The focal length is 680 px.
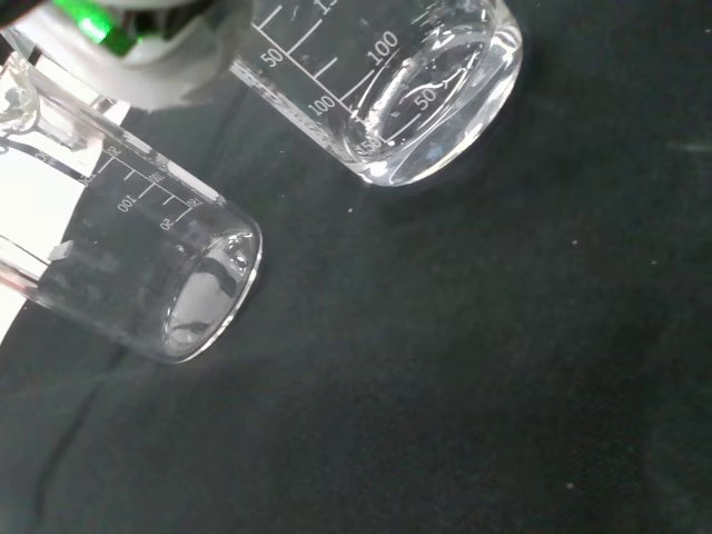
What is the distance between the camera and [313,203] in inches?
9.36

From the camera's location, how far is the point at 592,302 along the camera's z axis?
130mm

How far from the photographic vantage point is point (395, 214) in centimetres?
19.5

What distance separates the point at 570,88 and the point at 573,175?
0.03m

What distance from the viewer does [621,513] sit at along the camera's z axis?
0.345 feet

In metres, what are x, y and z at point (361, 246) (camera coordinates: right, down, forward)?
(0.001, -0.006, 0.200)

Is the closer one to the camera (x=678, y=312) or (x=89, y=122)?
(x=678, y=312)

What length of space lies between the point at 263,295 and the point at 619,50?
0.13 meters

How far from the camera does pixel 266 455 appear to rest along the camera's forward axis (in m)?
0.18

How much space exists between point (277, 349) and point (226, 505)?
0.150 feet

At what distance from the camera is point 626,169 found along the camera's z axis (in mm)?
141

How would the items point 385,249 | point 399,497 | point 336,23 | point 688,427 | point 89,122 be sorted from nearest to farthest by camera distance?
point 688,427
point 399,497
point 336,23
point 385,249
point 89,122

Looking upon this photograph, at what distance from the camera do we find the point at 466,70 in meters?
0.18

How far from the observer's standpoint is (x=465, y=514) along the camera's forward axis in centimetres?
12.5

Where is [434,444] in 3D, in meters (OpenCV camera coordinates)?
(0.015, 0.036, 0.139)

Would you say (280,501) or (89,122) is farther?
(89,122)

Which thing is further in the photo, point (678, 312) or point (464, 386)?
point (464, 386)

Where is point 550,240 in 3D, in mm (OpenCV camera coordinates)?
(41, -6, 146)

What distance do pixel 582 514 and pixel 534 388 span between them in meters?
0.03

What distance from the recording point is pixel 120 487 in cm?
22.9

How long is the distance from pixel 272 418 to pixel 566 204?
0.10 meters

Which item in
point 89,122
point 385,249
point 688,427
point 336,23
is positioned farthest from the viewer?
point 89,122

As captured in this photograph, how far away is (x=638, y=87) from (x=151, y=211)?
0.515 feet
